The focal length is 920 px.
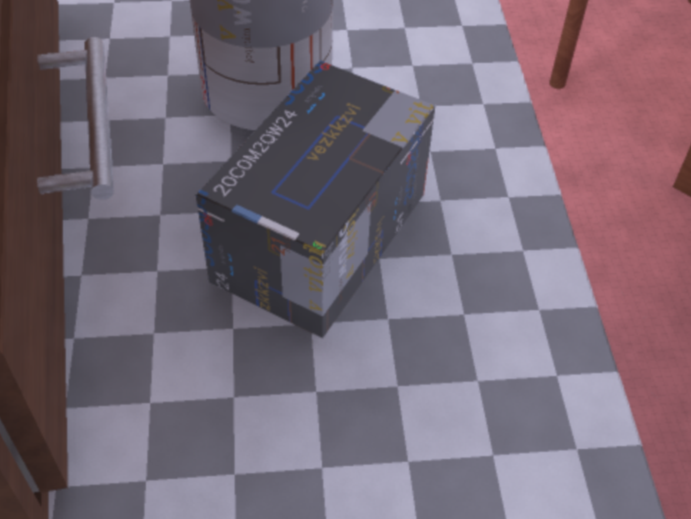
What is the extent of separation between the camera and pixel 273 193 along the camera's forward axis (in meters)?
0.449

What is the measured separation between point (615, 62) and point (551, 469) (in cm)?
128.4

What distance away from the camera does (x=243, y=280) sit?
48.3 cm

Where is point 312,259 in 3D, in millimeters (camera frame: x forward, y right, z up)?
(435, -16, 0)

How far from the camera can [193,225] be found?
0.530 metres

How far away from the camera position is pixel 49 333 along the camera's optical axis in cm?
42.1

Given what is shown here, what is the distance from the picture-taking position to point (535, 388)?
18.45 inches

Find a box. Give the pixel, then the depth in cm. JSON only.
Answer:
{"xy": [315, 196], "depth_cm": 44.8}

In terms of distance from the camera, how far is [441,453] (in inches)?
17.52

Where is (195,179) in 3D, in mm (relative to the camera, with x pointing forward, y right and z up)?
(553, -90, 48)

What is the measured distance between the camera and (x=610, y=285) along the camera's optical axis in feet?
4.221

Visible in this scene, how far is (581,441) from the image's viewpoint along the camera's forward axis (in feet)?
1.479
